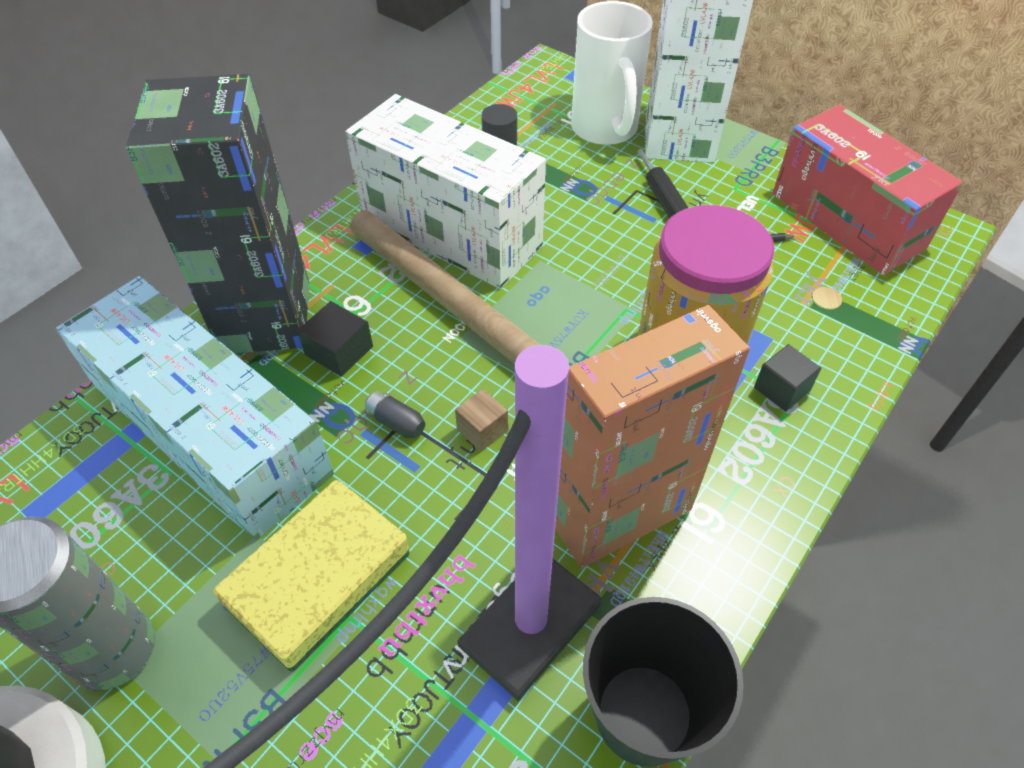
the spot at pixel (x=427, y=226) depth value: 71.2 cm
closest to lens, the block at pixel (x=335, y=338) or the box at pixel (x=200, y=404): The box
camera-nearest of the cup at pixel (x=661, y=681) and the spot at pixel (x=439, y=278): The cup at pixel (x=661, y=681)
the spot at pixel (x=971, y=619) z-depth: 142.1 cm
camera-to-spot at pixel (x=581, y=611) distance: 51.9 cm
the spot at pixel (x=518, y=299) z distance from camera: 70.4 cm
